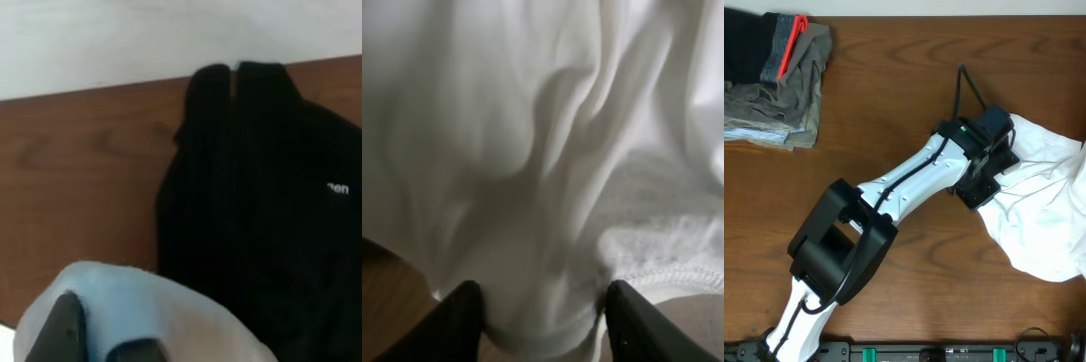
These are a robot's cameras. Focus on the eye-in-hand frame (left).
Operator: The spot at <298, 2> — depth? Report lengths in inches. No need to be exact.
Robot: 23 in
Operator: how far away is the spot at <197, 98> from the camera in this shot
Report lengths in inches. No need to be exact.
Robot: 25 in
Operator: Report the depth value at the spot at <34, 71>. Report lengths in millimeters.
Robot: 579 mm
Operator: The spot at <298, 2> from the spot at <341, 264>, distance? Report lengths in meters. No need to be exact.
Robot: 0.29 m
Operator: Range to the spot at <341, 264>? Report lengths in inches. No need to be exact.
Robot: 21 in
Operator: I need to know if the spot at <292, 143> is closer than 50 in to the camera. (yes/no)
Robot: yes
